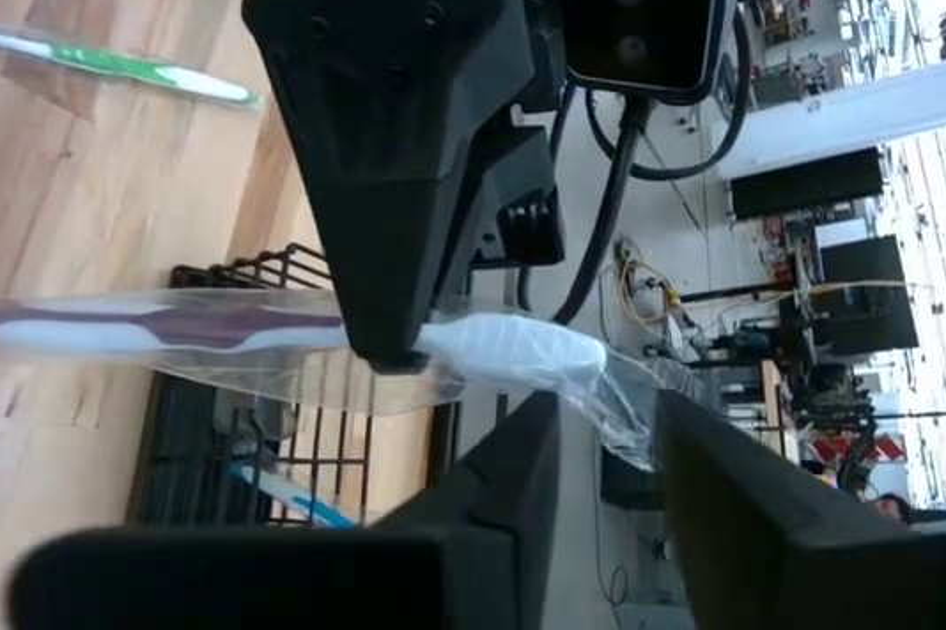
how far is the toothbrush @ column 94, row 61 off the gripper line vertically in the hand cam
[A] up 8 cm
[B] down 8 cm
A
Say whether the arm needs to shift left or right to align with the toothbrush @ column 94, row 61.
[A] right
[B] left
B
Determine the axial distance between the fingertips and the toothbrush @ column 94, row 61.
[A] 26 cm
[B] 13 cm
A
